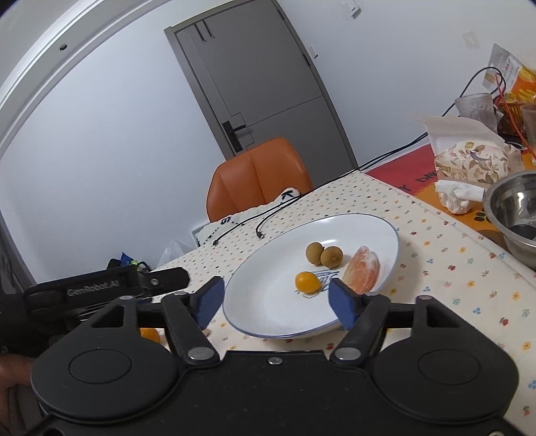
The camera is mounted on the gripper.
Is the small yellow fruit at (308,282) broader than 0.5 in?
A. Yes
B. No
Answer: A
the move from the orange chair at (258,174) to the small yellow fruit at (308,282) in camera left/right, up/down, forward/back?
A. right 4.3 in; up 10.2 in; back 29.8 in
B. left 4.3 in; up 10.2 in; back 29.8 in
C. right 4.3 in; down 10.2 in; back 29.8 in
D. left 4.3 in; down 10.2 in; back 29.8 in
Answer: C
